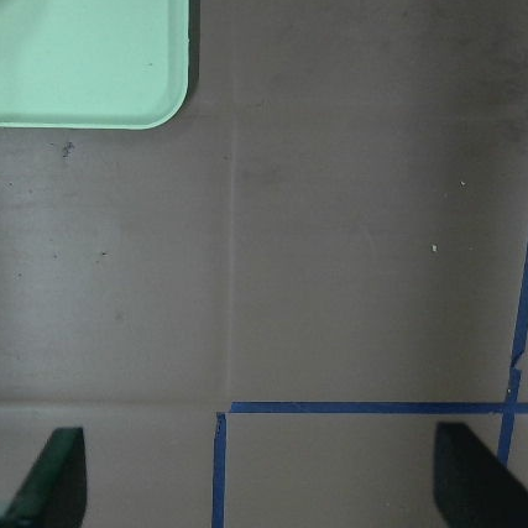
TCP aim correction toward the mint-green tray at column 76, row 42	Left by 11 centimeters, up by 16 centimeters
fingers to the mint-green tray forward along the tool axis	26 centimeters
